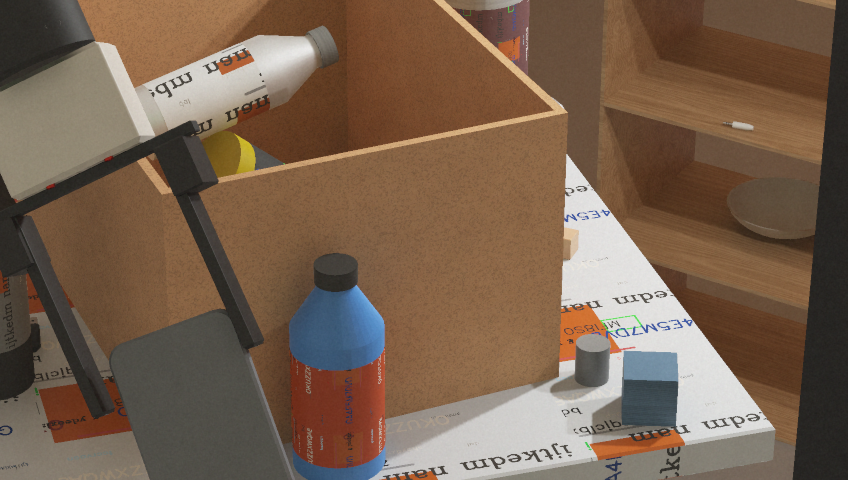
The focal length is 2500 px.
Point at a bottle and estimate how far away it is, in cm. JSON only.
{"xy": [235, 82], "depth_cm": 185.1}
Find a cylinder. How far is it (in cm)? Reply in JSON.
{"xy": [592, 360], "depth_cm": 183.9}
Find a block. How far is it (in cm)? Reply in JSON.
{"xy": [649, 388], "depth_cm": 179.1}
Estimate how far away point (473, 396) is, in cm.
183.7
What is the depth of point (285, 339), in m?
1.744
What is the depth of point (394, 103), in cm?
204.4
